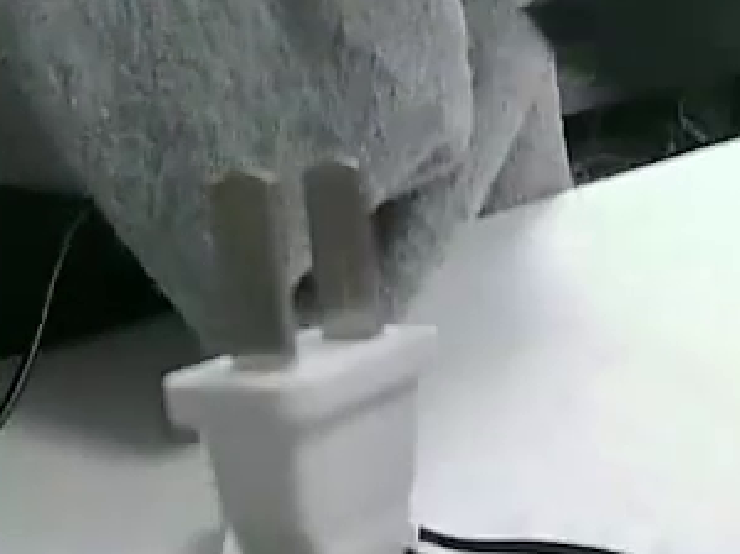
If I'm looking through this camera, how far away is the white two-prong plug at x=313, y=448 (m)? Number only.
0.105
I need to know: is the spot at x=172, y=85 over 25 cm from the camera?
Yes.
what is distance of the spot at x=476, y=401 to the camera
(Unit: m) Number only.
0.360
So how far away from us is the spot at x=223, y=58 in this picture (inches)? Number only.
13.9
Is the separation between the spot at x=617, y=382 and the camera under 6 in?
No.
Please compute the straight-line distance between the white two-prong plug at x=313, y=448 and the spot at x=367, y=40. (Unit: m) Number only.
0.271
